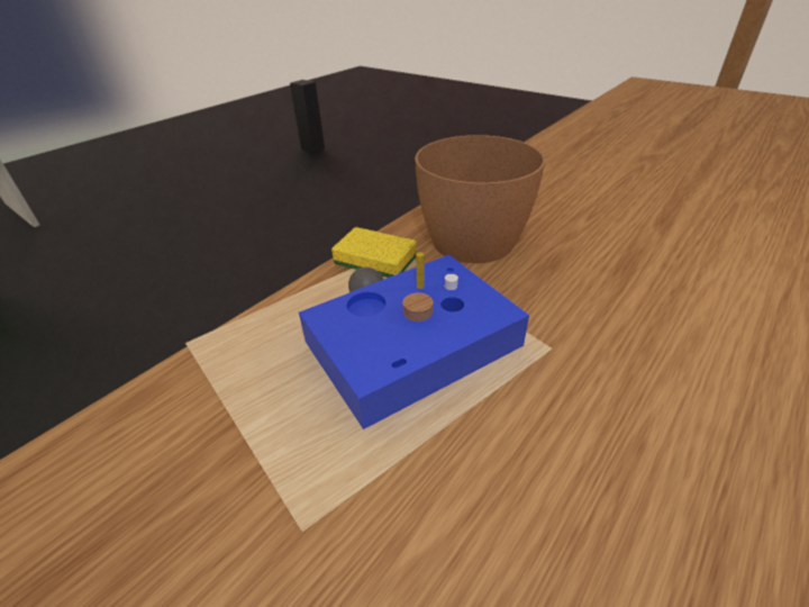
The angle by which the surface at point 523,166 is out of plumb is 5 deg.
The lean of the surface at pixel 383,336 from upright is 90 deg.
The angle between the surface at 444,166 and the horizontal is 83 deg.
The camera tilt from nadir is 51 deg.
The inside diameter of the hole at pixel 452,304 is 2.4 cm.
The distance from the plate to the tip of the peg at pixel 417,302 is 1.3 cm.
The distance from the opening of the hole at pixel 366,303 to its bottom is 0.9 cm.
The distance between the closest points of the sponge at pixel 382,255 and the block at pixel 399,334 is 4.2 cm.
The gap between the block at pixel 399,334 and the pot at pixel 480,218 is 4.0 cm.
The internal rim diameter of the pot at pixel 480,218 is 15.4 cm.
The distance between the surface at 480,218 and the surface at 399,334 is 19.3 cm.
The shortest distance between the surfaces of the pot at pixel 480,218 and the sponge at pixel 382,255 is 2.4 cm.
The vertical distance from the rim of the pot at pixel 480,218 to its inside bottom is 11.9 cm.
